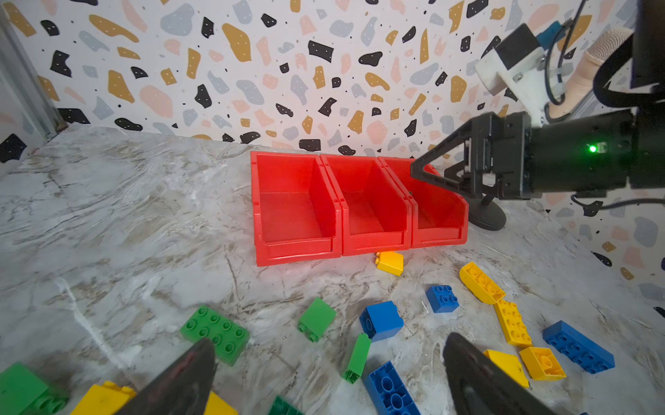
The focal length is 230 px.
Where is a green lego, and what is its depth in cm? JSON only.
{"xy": [352, 375], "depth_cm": 25.7}
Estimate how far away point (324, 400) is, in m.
0.242
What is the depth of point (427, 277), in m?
0.383
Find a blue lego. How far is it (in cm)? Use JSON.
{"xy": [562, 336], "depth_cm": 32.2}
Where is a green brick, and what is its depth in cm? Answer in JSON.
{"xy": [209, 324], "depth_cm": 25.1}
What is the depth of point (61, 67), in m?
0.425
